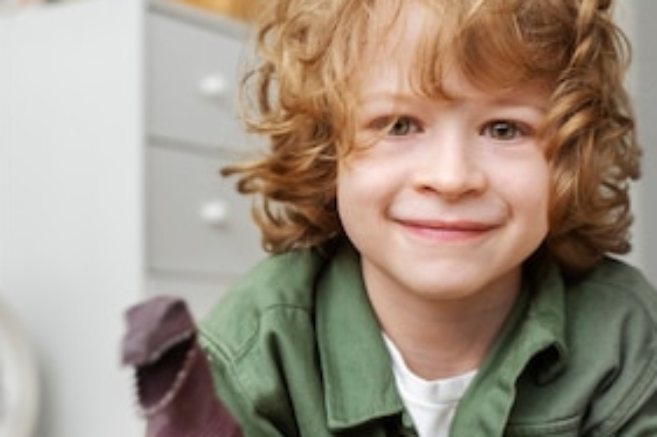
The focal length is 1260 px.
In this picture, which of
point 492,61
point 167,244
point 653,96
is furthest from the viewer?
point 653,96

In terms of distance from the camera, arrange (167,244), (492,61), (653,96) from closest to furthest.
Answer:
(492,61), (167,244), (653,96)

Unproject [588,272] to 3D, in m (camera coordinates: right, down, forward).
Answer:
(0.15, 0.03, 0.72)

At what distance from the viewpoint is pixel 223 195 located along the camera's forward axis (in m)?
1.62

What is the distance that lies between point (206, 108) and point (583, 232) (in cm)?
98

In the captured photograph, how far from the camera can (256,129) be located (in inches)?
26.8

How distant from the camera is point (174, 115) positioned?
158cm

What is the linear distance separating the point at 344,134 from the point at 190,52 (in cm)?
101

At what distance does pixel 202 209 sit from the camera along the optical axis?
1.59 metres

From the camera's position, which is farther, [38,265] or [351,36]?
[38,265]

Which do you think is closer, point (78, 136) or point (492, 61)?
point (492, 61)

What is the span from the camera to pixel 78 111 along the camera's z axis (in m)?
1.58

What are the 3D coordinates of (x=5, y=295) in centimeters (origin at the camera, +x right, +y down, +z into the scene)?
(-42, 10, 165)

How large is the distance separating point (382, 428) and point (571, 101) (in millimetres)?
191

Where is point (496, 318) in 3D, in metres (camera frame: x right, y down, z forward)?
(0.09, 0.06, 0.69)

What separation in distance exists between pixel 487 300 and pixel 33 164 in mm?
1066

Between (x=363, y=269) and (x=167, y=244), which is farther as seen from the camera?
(x=167, y=244)

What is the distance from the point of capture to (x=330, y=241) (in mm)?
727

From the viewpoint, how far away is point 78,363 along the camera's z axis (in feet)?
5.18

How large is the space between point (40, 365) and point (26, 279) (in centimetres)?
11

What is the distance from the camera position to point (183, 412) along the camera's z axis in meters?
0.42

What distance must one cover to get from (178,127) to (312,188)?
92 cm

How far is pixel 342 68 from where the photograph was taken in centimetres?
63
